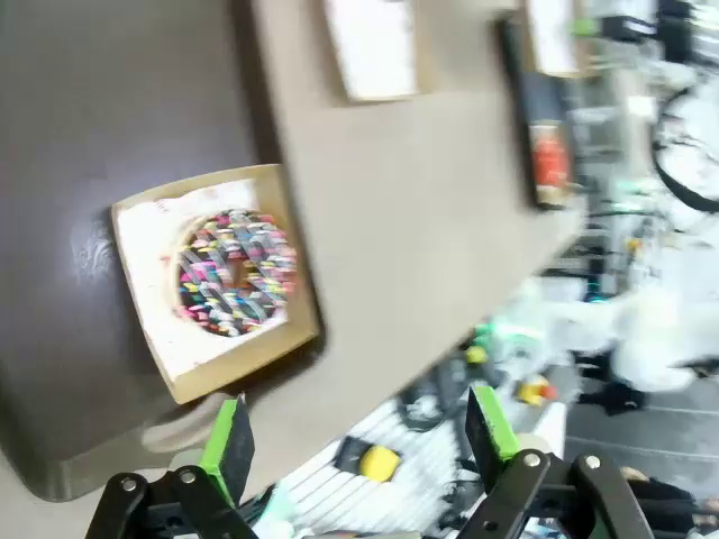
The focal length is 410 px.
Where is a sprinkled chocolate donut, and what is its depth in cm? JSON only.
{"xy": [238, 263], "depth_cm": 28.2}
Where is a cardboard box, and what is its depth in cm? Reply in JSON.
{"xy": [267, 347], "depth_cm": 31.5}
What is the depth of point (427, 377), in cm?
74.2
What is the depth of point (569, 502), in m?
0.084
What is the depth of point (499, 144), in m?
0.594
